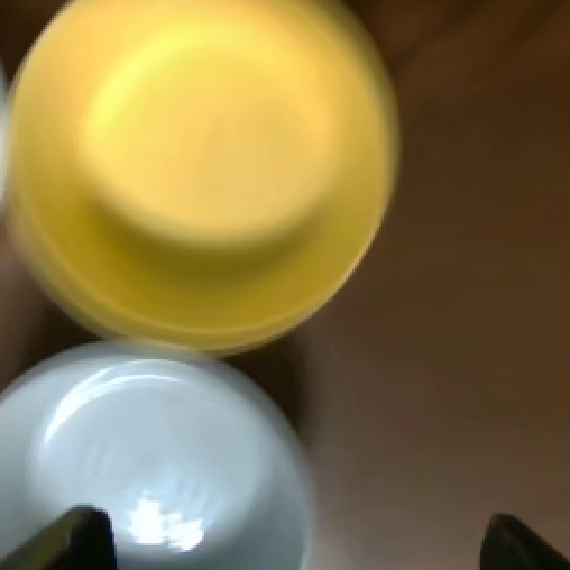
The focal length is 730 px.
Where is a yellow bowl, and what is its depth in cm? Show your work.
Location: (207, 124)
Endpoints: (10, 148), (396, 148)
Size in the image = 396 - 10 = 386 px
Physical size ≈ 13.0 cm
Depth = focal length × physical size / size in the image = 730 × 13.0 / 386 = 24.6 cm
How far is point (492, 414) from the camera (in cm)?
28.8
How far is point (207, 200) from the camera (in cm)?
27.4
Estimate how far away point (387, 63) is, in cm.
26.9
